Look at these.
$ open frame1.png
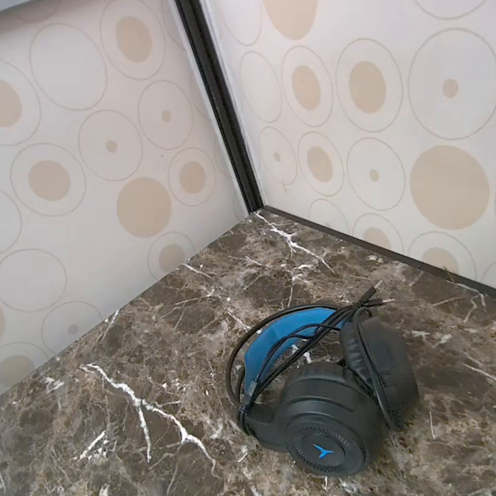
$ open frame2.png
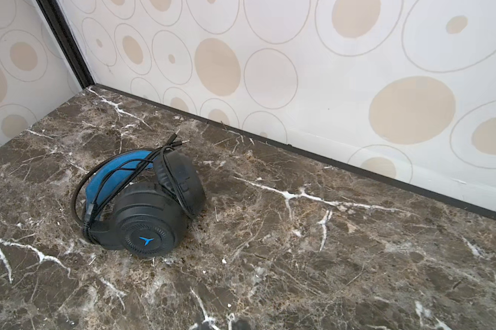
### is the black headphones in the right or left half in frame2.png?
left

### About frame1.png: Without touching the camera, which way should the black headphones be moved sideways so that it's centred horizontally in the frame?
left

